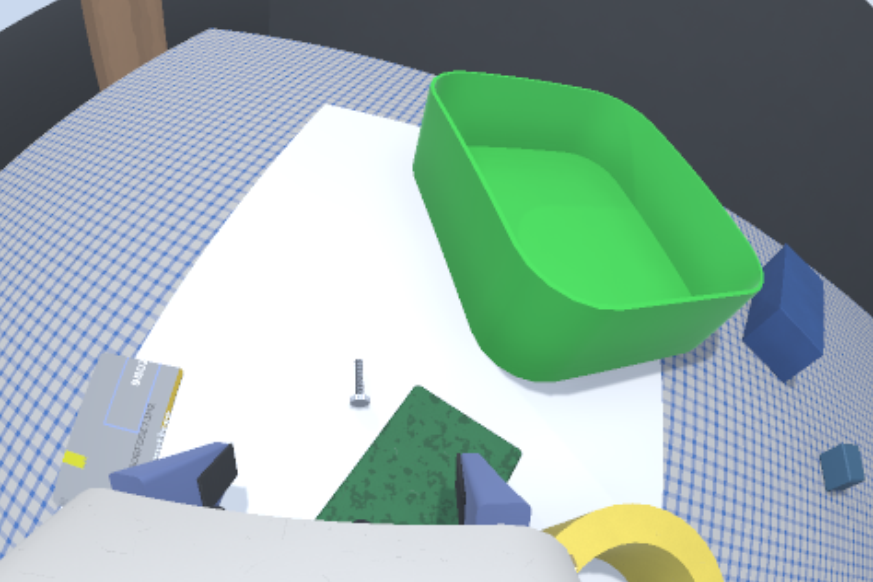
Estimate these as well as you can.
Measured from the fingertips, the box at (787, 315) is three hundred twenty-five millimetres away.
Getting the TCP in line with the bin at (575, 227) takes one hundred forty-one millimetres right and ninety-two millimetres up.
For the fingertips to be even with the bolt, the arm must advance fifty-eight millimetres.
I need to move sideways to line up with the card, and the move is one hundred twenty-three millimetres left.
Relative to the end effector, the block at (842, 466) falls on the right.
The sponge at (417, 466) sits thirty-six millimetres from the gripper's fingertips.
